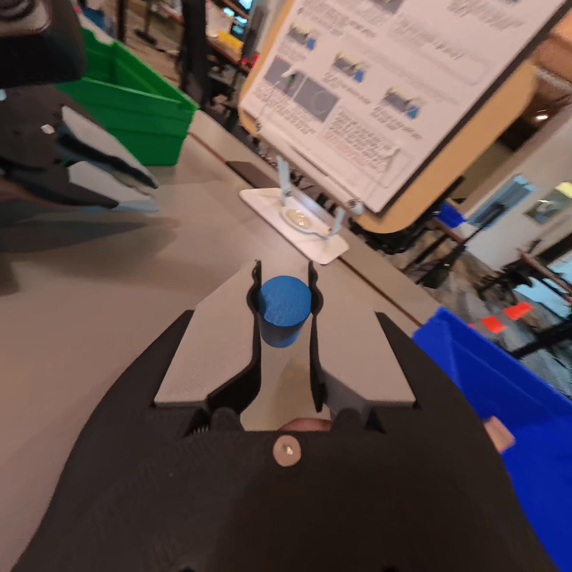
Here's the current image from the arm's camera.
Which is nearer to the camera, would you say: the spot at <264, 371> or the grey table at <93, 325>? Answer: the grey table at <93, 325>
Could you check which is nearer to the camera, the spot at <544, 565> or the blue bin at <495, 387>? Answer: the spot at <544, 565>
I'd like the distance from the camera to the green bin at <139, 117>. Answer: 321 millimeters
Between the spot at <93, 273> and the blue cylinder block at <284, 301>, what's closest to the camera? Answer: the blue cylinder block at <284, 301>
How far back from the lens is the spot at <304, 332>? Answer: 305 millimeters
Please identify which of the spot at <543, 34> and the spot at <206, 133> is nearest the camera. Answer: the spot at <543, 34>
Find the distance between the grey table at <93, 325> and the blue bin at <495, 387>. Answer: 458 millimeters
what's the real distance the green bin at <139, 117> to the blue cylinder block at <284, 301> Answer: 363 millimeters
